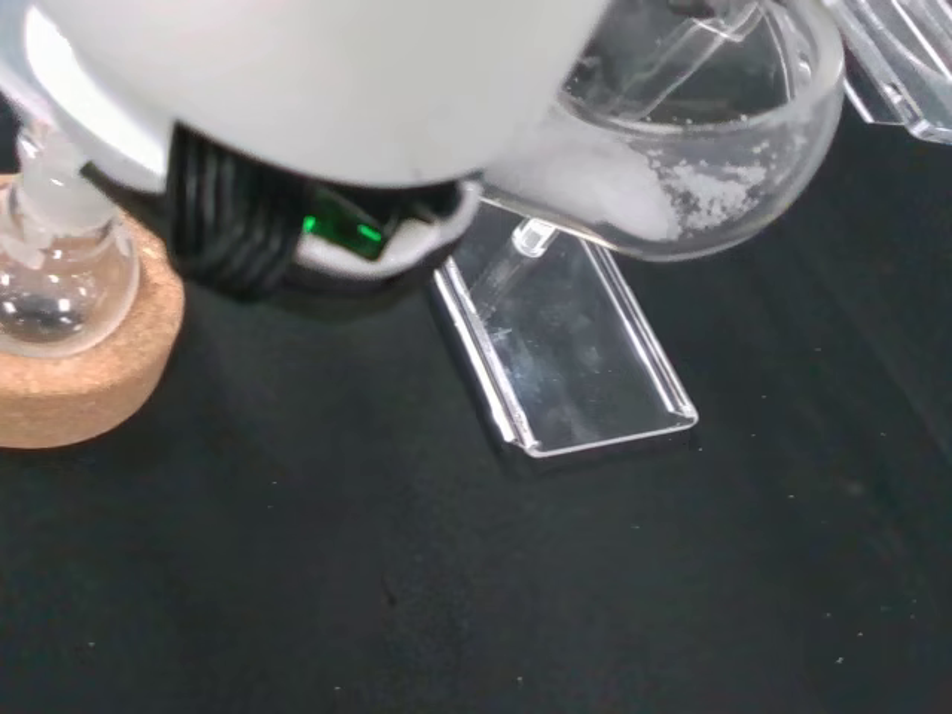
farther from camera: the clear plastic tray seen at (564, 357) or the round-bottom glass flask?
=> The clear plastic tray.
